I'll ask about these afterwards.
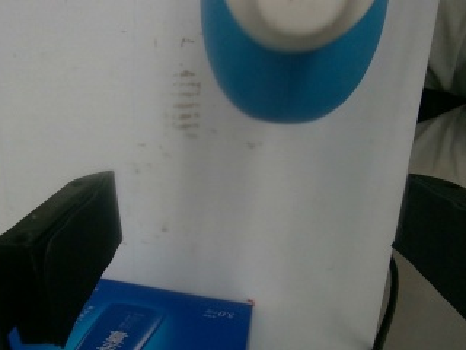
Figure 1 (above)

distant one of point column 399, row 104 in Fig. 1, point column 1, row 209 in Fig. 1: Point column 1, row 209 in Fig. 1
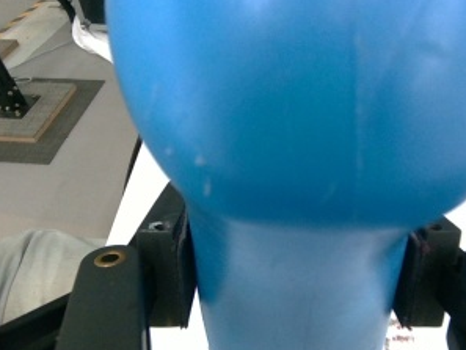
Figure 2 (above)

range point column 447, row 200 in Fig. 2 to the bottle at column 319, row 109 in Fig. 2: 2.4cm
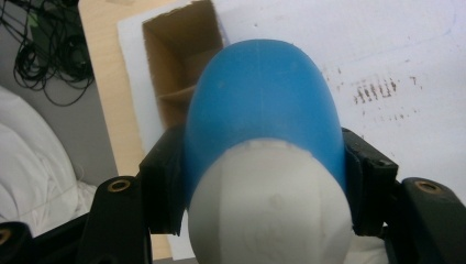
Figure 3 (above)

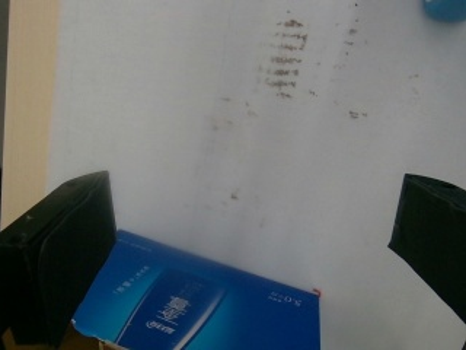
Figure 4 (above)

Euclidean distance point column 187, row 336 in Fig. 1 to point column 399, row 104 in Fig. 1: 31.5cm
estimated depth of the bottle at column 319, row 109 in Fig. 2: 4.1cm
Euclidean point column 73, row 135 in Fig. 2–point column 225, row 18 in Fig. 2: 159.1cm
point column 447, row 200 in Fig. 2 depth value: 4.6cm
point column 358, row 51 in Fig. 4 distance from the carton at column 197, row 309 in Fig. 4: 27.3cm
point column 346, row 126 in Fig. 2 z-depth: 4.2cm
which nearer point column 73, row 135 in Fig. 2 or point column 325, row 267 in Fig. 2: Point column 325, row 267 in Fig. 2
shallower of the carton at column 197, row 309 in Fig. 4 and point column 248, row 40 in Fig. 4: The carton at column 197, row 309 in Fig. 4
